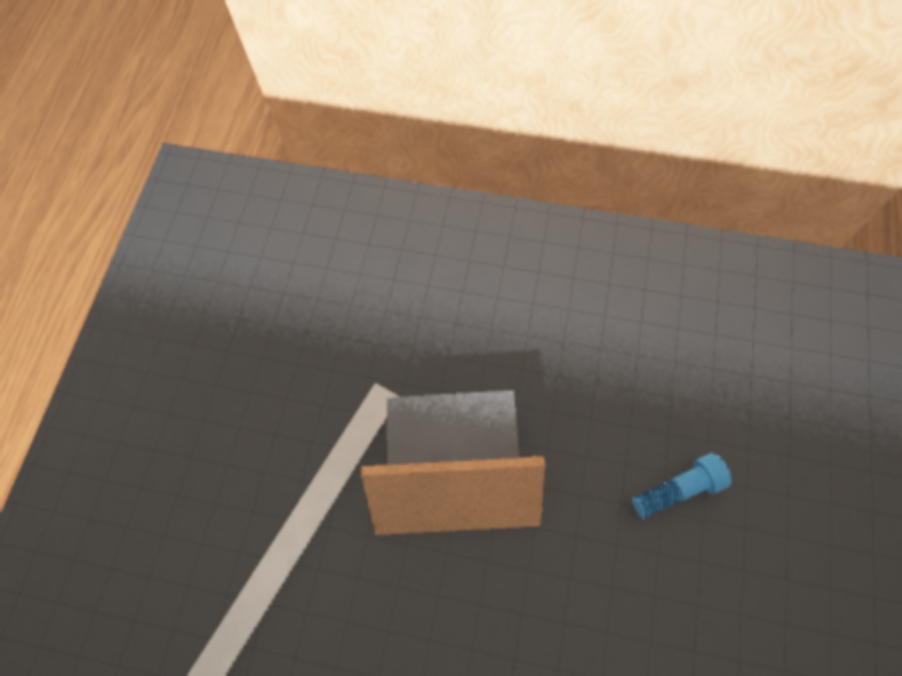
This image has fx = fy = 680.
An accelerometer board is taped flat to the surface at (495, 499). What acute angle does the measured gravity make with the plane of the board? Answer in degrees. 24
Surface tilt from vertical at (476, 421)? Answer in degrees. 90
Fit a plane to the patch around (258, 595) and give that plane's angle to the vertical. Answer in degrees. 90
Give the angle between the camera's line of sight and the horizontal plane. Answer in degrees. 68
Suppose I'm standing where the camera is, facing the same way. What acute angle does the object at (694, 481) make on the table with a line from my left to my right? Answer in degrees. 24
